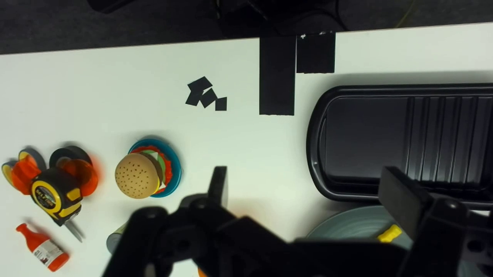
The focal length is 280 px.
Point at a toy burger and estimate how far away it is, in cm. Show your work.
Location: (148, 171)
Endpoints: (115, 170), (180, 166)
Apparent size = √((180 − 115)² + (170 − 166)²) = 65 px
Real size ≈ 9.3 cm
Depth = focal length × real size / apparent size = 280 × 9.3 / 65 = 40.1 cm
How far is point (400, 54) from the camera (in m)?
0.353
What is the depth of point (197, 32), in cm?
121.0
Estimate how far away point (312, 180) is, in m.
0.412
